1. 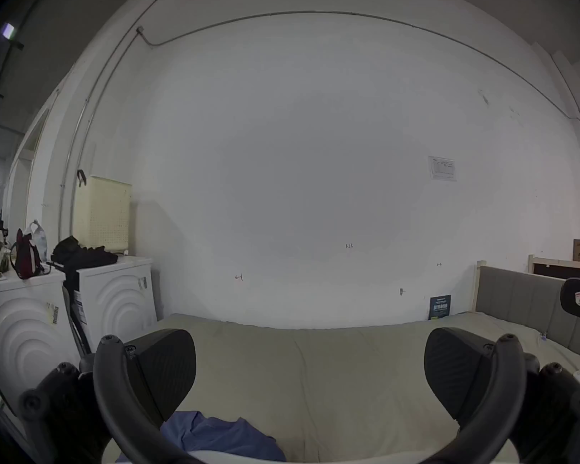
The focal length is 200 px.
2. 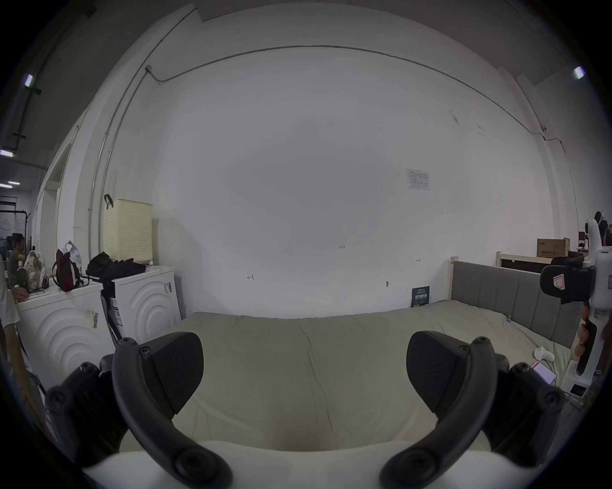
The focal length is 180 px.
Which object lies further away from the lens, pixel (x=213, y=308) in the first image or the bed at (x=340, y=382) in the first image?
pixel (x=213, y=308) in the first image
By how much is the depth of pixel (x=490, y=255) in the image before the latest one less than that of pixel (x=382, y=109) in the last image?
8.6 inches
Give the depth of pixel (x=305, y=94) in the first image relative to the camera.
roughly 45.4 inches
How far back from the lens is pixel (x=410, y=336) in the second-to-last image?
roughly 32.6 inches
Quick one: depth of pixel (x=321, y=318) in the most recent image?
roughly 43.4 inches
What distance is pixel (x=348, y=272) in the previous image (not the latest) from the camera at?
roughly 43.5 inches
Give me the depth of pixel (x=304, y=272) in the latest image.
roughly 47.8 inches
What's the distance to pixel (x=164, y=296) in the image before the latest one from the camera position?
roughly 48.9 inches
